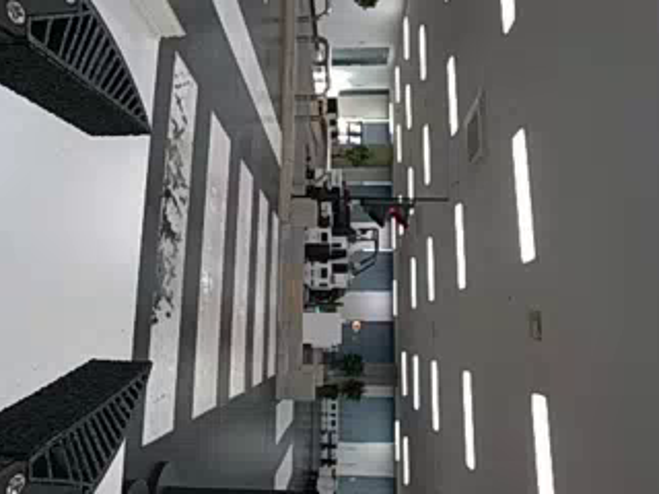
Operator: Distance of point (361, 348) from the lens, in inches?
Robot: The depth is 536.6 in.
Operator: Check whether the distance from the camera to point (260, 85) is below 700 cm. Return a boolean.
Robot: true
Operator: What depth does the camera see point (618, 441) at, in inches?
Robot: Around 109.4 in.
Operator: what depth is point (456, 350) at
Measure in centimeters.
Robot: Looks like 687.8 cm.
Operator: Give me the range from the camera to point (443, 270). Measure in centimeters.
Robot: About 777.6 cm from the camera.
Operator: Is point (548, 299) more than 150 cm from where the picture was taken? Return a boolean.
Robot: true
